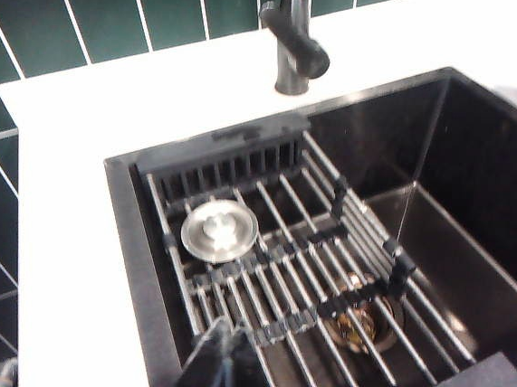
the round steel cover seen at 220,229 grip opening: 86 millimetres
the drain seen at 342,330 vs the round steel cover seen at 220,229 nearer: the round steel cover
